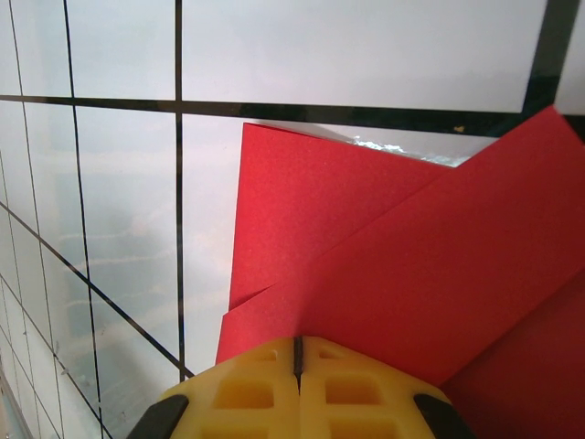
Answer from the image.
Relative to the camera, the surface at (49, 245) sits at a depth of 25.4 centimeters.
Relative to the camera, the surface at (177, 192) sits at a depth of 12.6 centimeters.
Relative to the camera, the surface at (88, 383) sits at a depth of 24.3 centimeters.
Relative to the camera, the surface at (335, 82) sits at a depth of 7.6 centimeters.
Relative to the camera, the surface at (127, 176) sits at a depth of 15.1 centimeters.
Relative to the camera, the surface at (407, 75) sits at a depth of 6.6 centimeters.
